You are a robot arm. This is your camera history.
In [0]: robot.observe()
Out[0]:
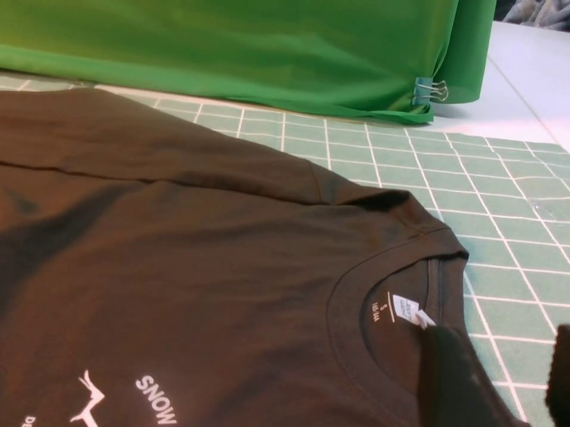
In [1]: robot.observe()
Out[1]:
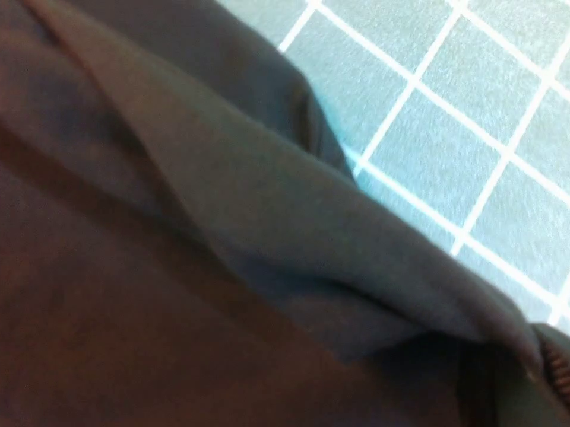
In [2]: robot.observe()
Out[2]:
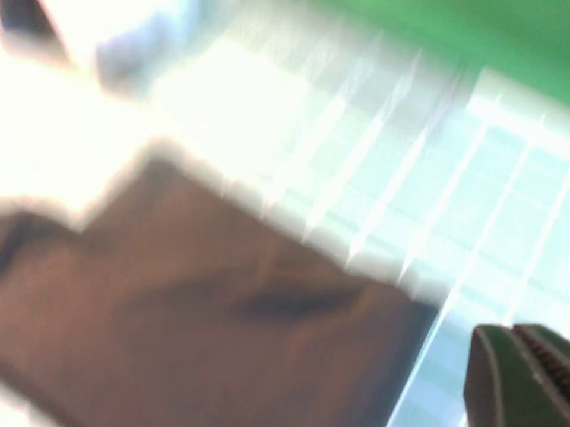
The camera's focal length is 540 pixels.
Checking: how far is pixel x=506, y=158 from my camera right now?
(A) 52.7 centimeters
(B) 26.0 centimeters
A
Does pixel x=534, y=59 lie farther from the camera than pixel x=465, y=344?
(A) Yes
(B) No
A
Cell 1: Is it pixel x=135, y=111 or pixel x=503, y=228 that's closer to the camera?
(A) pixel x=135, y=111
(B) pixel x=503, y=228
A
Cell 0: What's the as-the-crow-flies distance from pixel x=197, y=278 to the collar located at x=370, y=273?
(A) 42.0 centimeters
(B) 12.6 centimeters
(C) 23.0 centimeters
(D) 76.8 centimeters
B
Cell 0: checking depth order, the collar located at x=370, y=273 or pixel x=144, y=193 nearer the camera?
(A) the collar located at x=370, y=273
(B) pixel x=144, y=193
A
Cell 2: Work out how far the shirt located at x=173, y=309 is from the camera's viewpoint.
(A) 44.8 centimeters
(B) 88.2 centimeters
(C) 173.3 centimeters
A
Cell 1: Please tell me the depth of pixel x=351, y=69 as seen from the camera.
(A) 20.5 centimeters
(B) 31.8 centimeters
A
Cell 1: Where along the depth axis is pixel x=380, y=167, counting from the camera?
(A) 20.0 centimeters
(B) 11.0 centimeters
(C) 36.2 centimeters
A
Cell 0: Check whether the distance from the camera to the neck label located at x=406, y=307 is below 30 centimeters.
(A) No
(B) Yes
A
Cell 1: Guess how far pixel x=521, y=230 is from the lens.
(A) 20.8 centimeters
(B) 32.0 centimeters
A
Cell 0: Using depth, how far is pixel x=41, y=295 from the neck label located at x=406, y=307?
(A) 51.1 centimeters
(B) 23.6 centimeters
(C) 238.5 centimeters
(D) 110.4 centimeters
B
